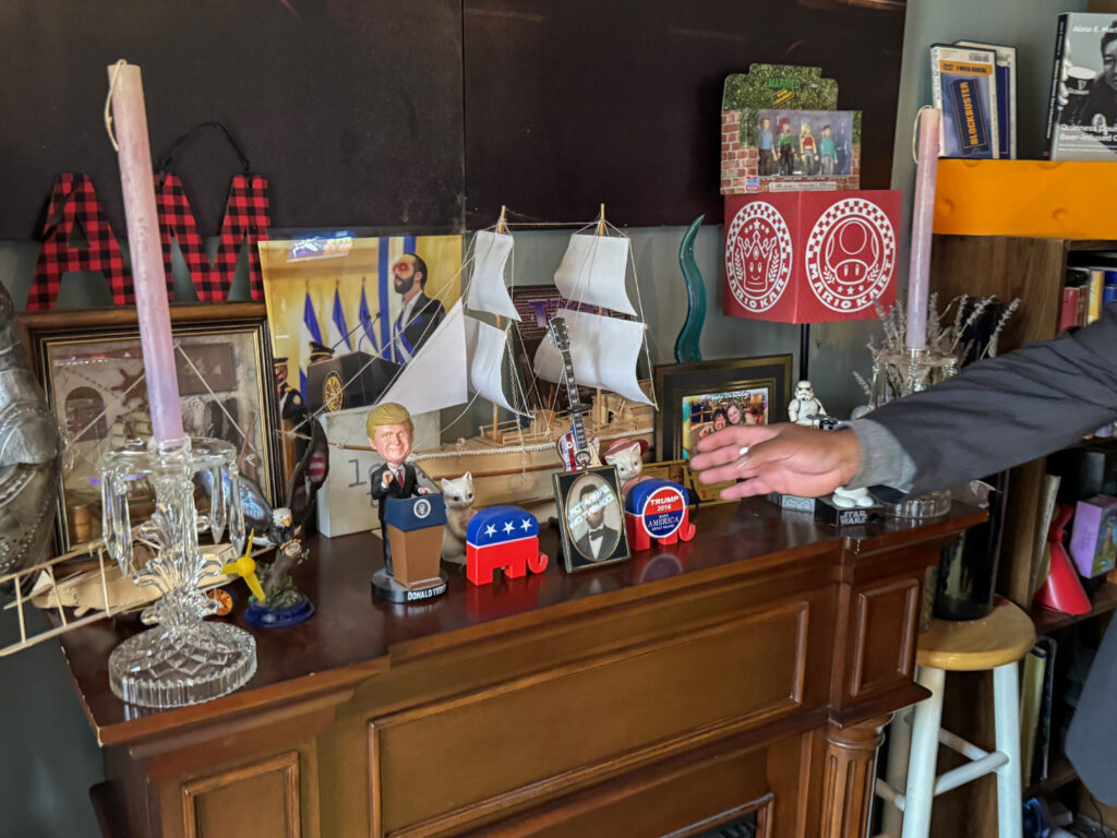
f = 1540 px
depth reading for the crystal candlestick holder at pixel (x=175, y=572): 4 feet.
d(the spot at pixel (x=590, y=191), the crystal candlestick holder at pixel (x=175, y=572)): 2 feet.
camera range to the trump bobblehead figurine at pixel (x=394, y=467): 5 feet.
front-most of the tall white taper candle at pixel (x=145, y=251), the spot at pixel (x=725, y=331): The tall white taper candle at pixel (x=145, y=251).
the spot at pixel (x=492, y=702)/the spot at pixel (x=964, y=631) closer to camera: The spot at pixel (x=492, y=702).
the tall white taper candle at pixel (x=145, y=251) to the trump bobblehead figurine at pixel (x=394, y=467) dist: 1 foot.
